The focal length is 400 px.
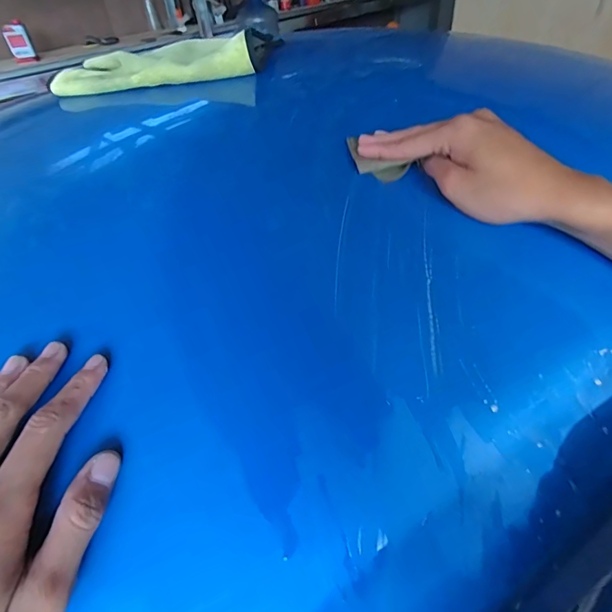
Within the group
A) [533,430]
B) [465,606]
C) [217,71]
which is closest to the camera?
[465,606]

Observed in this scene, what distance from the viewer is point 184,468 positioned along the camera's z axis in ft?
0.676

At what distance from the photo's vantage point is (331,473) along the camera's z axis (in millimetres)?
216

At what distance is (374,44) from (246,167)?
1.476 feet

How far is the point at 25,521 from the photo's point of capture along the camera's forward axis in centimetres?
17.3

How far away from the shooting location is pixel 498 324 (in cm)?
26.6

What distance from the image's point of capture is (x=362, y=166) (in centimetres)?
33.6

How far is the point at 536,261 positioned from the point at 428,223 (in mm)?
80

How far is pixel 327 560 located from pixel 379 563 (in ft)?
0.089

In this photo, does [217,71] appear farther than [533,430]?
Yes

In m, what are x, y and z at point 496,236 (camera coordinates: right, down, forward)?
(0.137, -0.050, 0.290)

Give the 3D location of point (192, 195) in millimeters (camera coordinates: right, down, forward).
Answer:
(-93, -90, 330)

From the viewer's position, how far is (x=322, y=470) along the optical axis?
0.708 feet

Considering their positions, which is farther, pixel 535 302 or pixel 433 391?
pixel 535 302

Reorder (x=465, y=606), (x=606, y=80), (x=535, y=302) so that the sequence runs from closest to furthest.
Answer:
(x=465, y=606), (x=535, y=302), (x=606, y=80)

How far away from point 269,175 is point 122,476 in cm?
25.1

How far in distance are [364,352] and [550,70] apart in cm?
68.5

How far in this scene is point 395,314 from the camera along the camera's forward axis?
25.8 cm

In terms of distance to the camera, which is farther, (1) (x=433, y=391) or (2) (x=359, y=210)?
(2) (x=359, y=210)

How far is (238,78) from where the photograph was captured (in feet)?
1.681

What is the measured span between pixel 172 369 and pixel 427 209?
0.216 meters

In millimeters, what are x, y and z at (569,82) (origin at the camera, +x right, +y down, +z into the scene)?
(425, -361, 649)

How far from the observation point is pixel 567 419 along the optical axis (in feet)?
0.813
